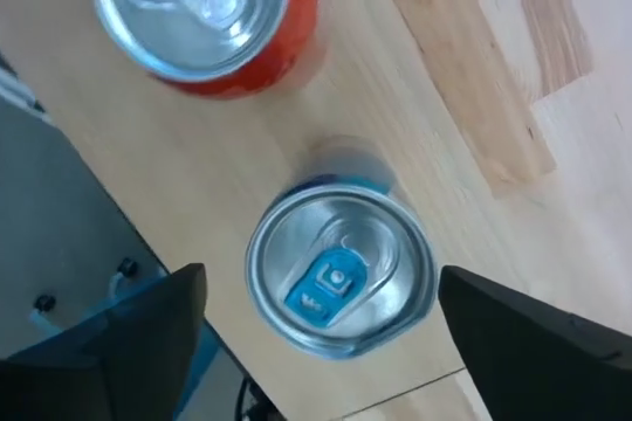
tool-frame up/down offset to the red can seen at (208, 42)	6.4cm up
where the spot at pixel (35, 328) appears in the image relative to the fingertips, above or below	below
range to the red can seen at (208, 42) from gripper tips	7.3cm
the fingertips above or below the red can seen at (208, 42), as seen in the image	below
